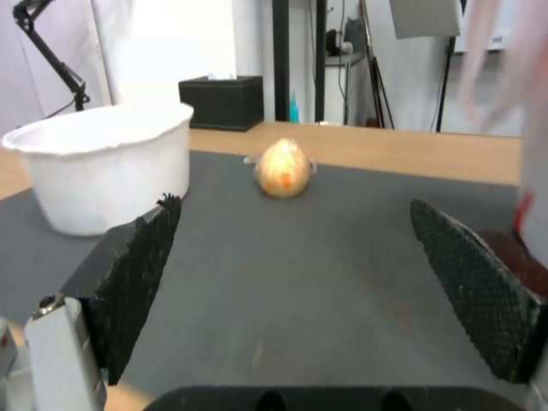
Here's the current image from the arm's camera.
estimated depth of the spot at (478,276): 8.3 centimetres
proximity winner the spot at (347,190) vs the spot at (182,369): the spot at (182,369)
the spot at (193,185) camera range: 46.9 centimetres
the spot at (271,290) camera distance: 26.9 centimetres
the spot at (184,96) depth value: 75.2 centimetres
